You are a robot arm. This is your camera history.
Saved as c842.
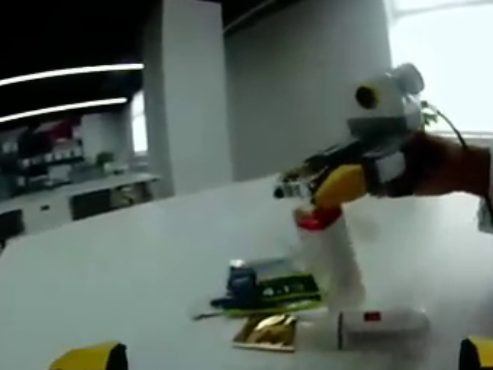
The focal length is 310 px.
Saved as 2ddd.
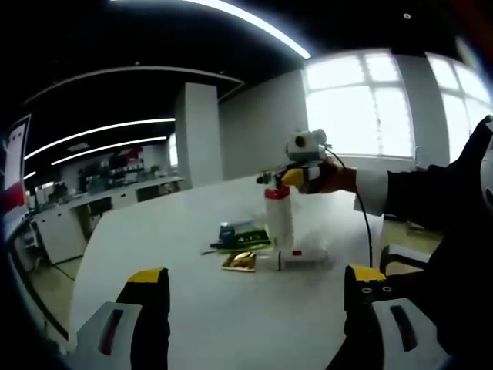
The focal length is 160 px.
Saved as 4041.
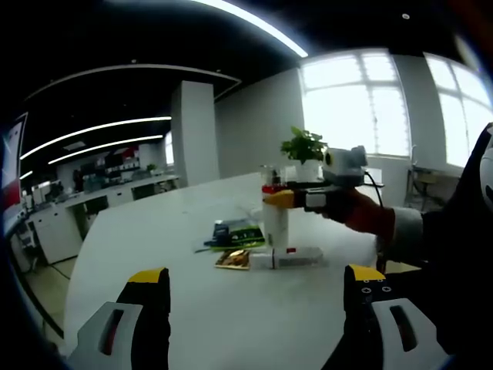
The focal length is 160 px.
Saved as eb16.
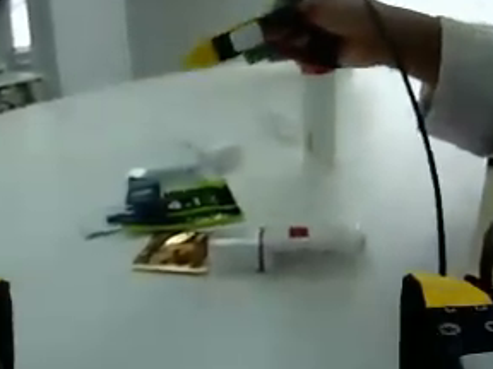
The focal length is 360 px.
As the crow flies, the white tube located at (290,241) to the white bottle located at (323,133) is 0.221 metres.
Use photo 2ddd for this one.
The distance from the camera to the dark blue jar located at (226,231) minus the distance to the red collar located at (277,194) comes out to 0.158 metres.
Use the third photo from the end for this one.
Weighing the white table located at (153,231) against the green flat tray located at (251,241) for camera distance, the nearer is the green flat tray.
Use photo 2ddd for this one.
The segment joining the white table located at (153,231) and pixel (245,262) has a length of 0.352 metres.
